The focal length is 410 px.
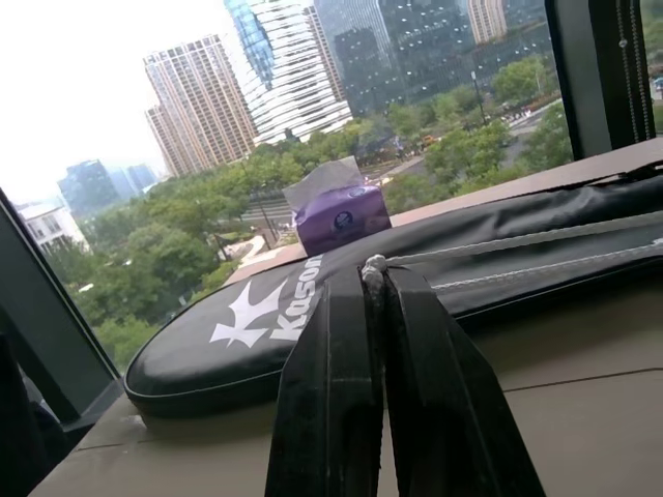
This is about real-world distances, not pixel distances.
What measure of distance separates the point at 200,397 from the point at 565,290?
193 millimetres

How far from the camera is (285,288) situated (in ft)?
1.005

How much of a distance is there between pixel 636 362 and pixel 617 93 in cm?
79.1

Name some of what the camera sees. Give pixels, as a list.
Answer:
- black racket case (435, 259)

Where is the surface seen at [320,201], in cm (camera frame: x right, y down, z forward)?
(-1.2, -4.6, 38.4)

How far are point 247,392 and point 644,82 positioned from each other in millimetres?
878

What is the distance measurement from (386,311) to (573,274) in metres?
0.139

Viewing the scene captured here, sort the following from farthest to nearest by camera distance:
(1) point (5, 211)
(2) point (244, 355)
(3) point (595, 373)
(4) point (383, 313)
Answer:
(1) point (5, 211)
(2) point (244, 355)
(3) point (595, 373)
(4) point (383, 313)

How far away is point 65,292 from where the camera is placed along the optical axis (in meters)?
1.316

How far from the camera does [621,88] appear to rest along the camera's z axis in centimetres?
73.8

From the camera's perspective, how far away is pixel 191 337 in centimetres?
29.1

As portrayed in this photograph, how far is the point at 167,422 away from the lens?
231 mm

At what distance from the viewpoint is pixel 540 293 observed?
0.596 feet

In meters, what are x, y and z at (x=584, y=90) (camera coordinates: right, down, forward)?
(0.491, -0.313, 0.792)

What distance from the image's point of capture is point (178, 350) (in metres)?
0.281

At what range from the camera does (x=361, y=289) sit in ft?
0.267

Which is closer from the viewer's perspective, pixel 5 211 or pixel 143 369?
pixel 143 369

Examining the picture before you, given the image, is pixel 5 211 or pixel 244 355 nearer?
pixel 244 355
